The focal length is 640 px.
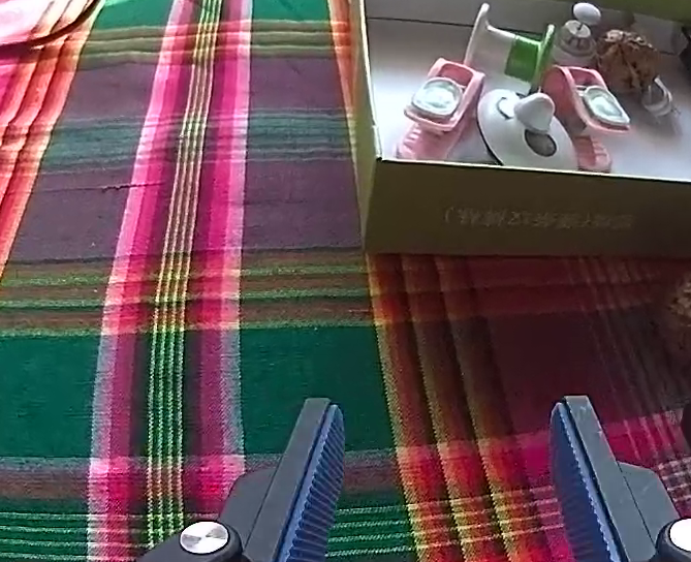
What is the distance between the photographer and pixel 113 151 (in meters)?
0.210

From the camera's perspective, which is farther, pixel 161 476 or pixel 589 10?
pixel 589 10

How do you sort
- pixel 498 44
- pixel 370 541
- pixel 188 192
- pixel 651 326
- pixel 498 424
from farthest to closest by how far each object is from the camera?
pixel 498 44, pixel 188 192, pixel 651 326, pixel 498 424, pixel 370 541

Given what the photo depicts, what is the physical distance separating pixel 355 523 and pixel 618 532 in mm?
76

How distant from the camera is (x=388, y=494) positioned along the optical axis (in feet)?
0.470

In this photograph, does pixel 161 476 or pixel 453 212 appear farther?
pixel 453 212

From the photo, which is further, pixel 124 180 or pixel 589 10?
pixel 589 10

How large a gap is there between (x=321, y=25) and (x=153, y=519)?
21.7 cm

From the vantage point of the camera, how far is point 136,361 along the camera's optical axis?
16.1 centimetres

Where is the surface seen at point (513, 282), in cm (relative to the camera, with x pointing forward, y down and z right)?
(18.4, 0.1, 5.0)

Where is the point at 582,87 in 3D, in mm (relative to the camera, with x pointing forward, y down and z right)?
(224, -75, 89)

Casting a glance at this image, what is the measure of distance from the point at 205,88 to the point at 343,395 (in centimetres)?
14.1

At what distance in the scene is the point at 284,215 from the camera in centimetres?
19.6

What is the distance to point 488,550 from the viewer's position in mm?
135

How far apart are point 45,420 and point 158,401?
0.102 feet

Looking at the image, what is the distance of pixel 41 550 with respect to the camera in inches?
5.04

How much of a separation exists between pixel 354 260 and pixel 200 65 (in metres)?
0.120

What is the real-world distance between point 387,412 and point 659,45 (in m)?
0.243

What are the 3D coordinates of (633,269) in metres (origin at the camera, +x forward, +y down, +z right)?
(0.190, -0.003, 0.092)

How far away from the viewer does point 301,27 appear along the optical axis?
0.876ft

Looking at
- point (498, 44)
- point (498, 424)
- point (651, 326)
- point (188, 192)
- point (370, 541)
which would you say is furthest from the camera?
point (498, 44)

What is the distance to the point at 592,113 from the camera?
0.676ft

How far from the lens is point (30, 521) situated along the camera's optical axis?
0.132 metres
